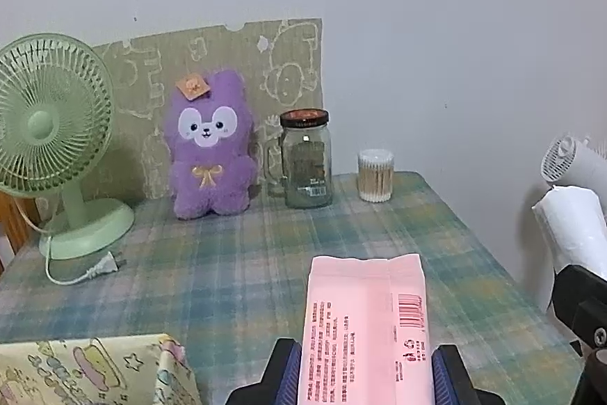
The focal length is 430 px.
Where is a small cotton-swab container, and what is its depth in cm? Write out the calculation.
Position in the image: (375, 165)
Opposite edges: (375, 149), (375, 202)
Size in pixels = 202 - 149 = 53 px
Physical size ≈ 8.2 cm
Distance = focal length * physical size / size in pixels = 430 * 8.2 / 53 = 66.5 cm
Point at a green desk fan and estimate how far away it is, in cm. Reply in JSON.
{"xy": [39, 114], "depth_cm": 38.8}
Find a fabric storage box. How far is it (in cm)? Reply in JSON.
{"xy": [143, 375], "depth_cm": 26.6}
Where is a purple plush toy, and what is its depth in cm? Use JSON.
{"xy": [209, 130], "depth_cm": 58.6}
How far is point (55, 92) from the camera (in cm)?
40.1
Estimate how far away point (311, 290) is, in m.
0.137
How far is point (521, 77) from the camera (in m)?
0.748
